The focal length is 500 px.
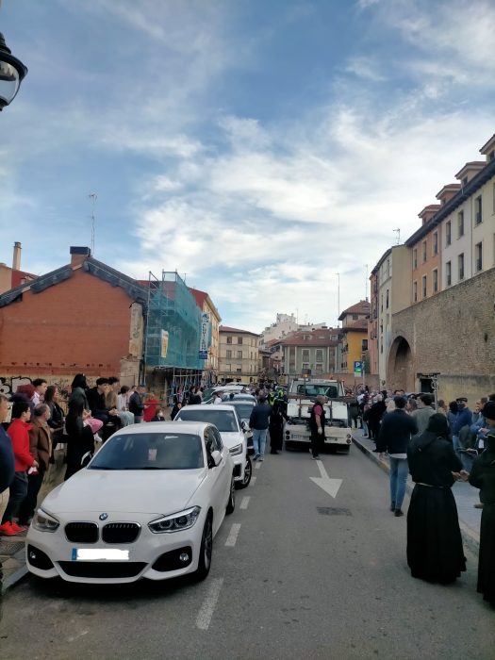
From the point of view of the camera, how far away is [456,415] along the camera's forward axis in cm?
1162

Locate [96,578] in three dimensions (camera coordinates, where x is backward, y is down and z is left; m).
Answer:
(-4.55, 2.28, 1.39)

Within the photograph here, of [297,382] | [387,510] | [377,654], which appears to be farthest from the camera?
[297,382]

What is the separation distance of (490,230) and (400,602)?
31394mm

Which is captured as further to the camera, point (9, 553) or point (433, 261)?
point (433, 261)

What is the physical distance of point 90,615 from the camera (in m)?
4.31

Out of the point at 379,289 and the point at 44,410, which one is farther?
the point at 379,289

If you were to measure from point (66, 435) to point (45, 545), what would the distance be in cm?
344

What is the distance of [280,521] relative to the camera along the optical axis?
293 inches

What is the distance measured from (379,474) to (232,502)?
18.7ft

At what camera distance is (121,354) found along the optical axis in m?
28.0

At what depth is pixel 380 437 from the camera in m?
8.34

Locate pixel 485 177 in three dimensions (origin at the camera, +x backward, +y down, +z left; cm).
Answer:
(-3114, -957, -1494)

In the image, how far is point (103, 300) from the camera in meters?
28.5

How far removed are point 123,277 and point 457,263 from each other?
80.1 feet

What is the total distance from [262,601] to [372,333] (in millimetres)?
52777

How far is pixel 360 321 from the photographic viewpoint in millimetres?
73750

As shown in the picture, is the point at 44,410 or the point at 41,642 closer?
the point at 41,642

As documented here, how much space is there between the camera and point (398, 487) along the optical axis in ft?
26.8

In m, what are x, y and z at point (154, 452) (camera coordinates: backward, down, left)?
(-6.30, 1.55, 1.19)

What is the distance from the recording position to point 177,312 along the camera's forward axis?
30125mm

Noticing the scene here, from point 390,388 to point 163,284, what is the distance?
2219 centimetres

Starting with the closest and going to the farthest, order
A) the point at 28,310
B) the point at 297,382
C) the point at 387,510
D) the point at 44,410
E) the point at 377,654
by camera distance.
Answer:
the point at 377,654 < the point at 44,410 < the point at 387,510 < the point at 297,382 < the point at 28,310
